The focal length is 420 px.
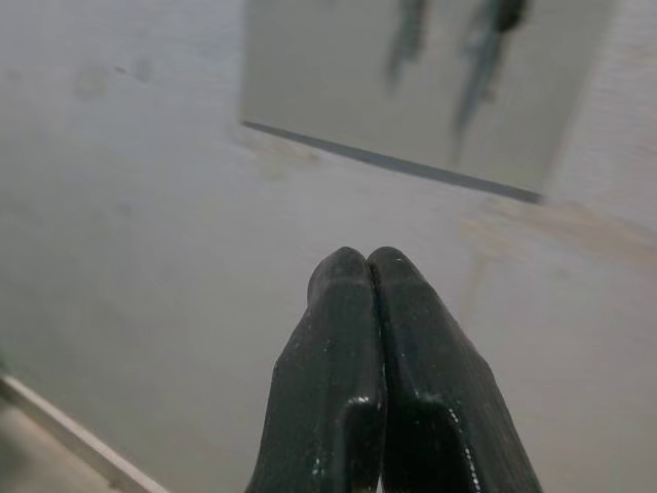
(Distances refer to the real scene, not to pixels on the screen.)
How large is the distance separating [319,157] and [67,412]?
0.84 m

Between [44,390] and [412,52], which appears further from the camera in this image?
[44,390]

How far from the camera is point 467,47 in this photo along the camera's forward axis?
0.949ft

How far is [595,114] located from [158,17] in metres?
0.40

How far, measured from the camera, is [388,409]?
0.06 meters

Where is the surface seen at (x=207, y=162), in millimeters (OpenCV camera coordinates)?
(-129, -85, 445)

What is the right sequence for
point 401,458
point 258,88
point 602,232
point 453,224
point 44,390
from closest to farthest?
point 401,458, point 602,232, point 453,224, point 258,88, point 44,390

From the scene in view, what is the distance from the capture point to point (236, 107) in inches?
15.87

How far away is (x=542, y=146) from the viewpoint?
29.0 centimetres

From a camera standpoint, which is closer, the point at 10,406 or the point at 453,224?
the point at 453,224

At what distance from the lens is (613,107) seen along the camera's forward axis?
266 millimetres

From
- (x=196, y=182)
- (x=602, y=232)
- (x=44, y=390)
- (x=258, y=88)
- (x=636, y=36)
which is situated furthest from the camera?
(x=44, y=390)

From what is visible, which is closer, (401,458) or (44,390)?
(401,458)

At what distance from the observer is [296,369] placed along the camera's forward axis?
62 mm

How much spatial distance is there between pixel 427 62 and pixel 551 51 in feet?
0.27

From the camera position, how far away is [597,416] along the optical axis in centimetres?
34.0

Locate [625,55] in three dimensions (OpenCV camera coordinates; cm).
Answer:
(18.5, -11.5, 25.4)

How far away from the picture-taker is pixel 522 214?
31.3 cm

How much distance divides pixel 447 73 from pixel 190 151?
11.11 inches

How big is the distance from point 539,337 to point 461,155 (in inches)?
6.46

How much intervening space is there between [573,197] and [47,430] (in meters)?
1.11

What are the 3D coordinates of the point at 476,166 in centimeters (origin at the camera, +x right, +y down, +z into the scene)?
(11.4, -5.7, 31.5)

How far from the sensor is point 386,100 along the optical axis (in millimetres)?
329
